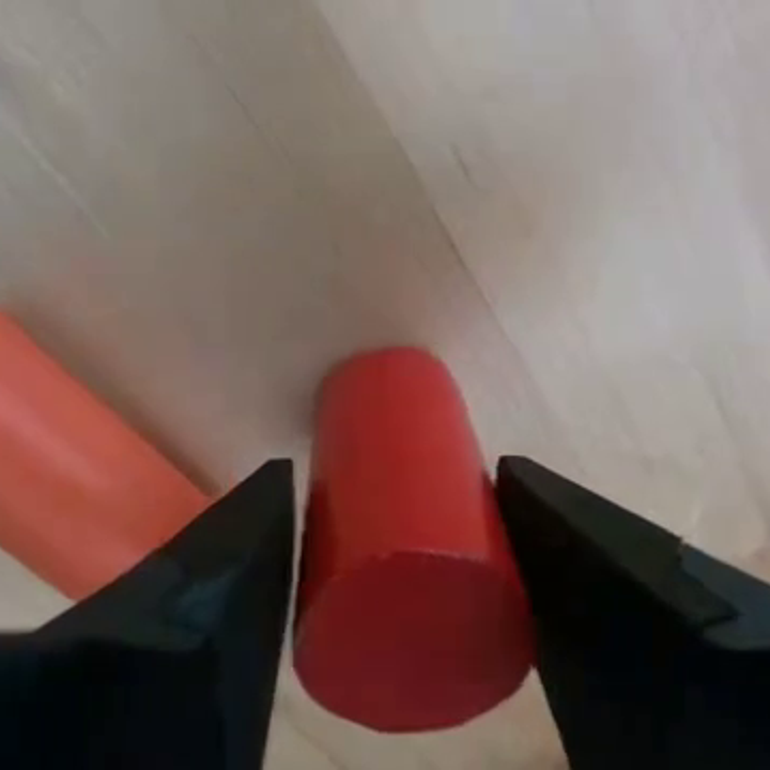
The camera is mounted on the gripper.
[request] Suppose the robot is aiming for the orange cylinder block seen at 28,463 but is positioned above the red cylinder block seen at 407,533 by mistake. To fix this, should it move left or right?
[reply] left
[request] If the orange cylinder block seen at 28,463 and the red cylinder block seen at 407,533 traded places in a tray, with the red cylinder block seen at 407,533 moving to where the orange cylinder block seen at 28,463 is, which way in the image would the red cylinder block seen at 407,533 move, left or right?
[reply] left
